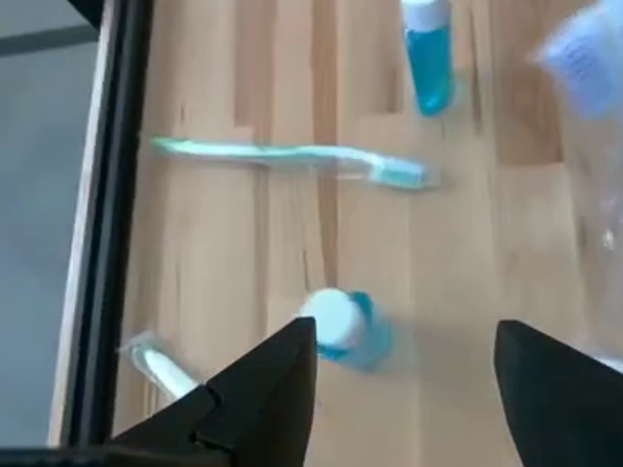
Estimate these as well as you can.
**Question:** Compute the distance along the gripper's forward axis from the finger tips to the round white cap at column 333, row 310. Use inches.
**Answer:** Around 3.8 inches forward.

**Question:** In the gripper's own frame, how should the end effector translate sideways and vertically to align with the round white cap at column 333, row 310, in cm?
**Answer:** The gripper should go 2.3 centimetres to the left and 3.6 centimetres down.

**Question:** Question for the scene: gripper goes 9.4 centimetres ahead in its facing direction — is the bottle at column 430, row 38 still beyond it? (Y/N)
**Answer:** Y

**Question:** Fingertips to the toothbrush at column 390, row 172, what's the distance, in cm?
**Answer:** approx 20.9 centimetres

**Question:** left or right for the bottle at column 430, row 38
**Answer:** Pretty sure it's right.

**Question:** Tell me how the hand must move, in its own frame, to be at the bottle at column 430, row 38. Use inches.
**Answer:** Using the gripper's own axes, the move from the fingertips to the bottle at column 430, row 38 is 0.9 inches to the right, 2.8 inches up and 7.3 inches forward.

